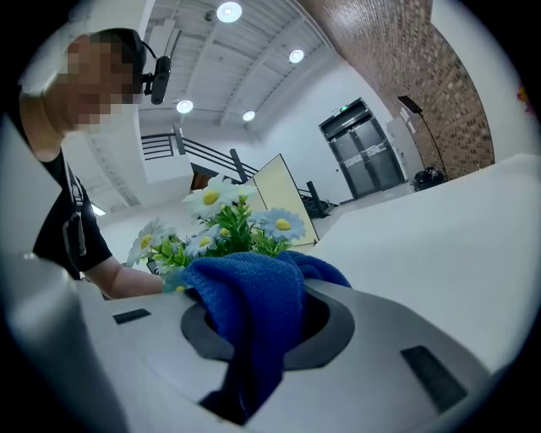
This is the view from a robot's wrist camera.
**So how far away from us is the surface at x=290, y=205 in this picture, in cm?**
244.6

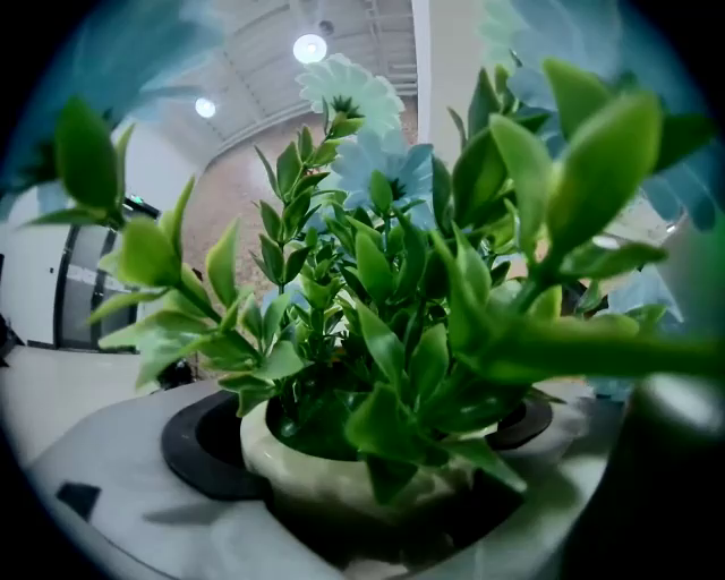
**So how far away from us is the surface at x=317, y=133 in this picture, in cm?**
231.1

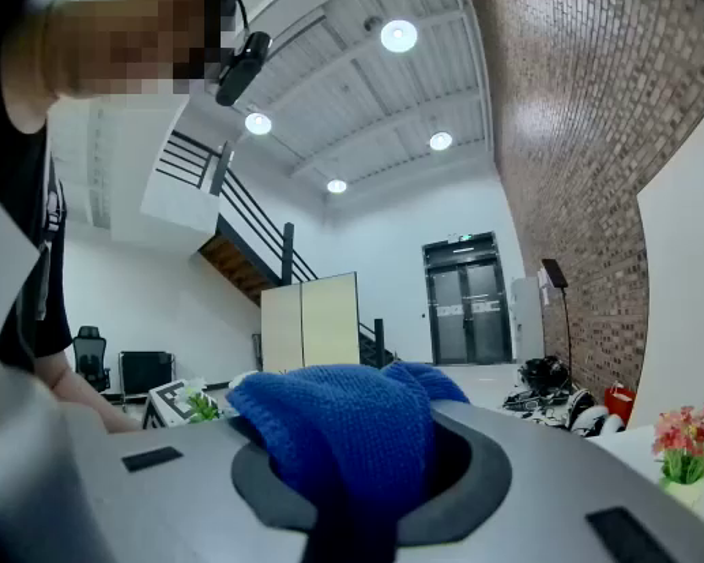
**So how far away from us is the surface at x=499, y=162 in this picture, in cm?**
402.3

